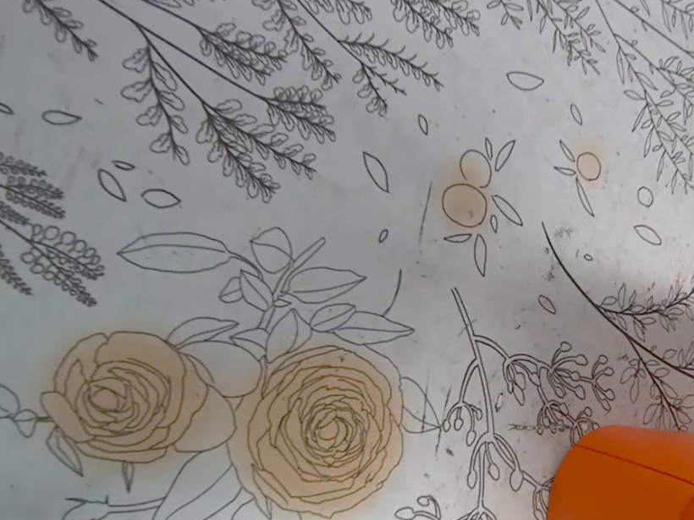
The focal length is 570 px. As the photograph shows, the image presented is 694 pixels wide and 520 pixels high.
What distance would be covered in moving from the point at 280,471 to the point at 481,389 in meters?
0.05

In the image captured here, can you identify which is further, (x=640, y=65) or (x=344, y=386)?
(x=640, y=65)

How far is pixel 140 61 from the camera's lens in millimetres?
145

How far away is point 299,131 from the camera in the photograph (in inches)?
5.88

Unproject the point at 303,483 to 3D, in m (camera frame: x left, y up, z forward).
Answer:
(0.010, -0.051, 0.141)

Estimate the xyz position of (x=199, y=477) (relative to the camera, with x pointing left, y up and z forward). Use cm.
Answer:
(3.1, -4.6, 13.8)

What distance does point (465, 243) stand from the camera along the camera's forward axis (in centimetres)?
15.4

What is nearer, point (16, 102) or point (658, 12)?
point (16, 102)

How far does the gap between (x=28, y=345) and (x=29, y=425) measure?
1.5 cm

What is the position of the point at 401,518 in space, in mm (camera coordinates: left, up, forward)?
(-14, -63, 144)

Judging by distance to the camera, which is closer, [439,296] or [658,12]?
[439,296]

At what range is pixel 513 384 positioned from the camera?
153 mm

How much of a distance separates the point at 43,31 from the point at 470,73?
92 millimetres

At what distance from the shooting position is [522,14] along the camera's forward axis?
16.3 centimetres

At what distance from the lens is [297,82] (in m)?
0.15

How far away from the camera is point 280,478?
0.461 feet

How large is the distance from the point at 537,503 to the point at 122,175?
127mm

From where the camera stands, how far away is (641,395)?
0.16 meters

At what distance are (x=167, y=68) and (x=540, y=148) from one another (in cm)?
9.2

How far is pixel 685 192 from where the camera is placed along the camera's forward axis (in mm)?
169

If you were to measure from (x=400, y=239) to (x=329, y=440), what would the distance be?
1.99 inches
